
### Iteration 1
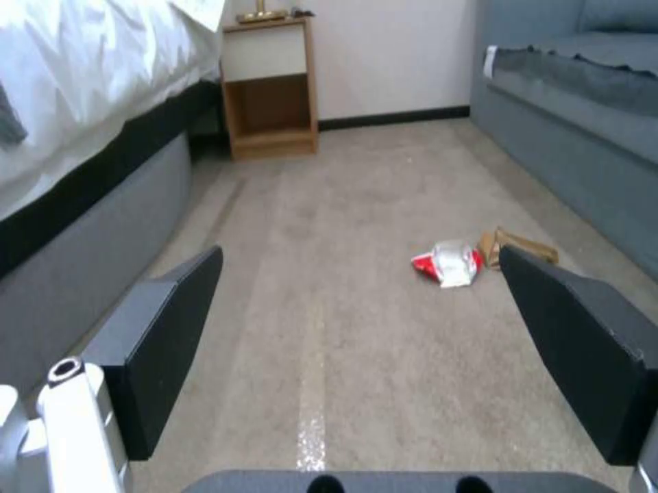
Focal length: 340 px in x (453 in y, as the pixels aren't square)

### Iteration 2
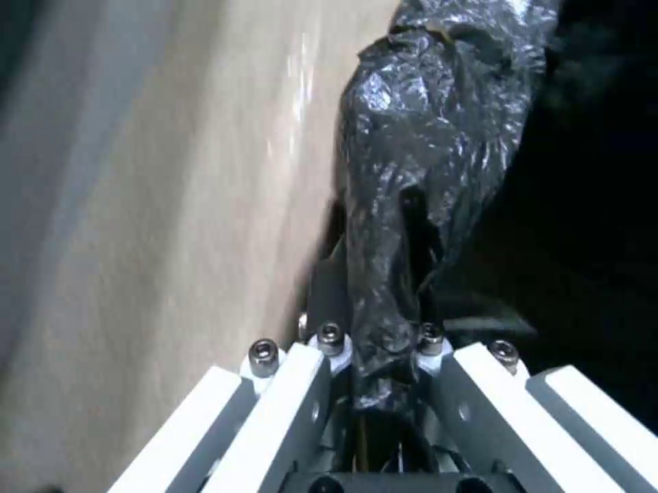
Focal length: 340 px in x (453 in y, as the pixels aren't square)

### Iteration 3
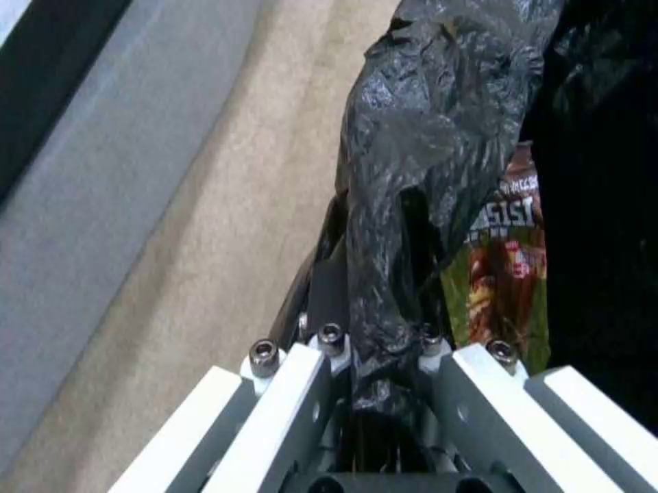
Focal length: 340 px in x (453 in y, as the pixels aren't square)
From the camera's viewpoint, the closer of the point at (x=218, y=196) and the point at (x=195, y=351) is the point at (x=195, y=351).
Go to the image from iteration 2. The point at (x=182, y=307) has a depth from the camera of 15.8 in.
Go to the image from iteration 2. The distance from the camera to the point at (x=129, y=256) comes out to 16.5 in.
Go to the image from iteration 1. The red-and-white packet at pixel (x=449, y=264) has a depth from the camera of 30.5 in.
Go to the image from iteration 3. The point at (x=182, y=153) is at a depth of 19.4 in.
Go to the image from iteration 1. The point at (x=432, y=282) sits 30.5 in from the camera.
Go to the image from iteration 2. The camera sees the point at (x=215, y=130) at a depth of 18.1 in.
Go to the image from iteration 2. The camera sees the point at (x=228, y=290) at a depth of 15.9 in.
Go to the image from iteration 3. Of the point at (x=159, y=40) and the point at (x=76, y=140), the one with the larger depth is the point at (x=159, y=40).
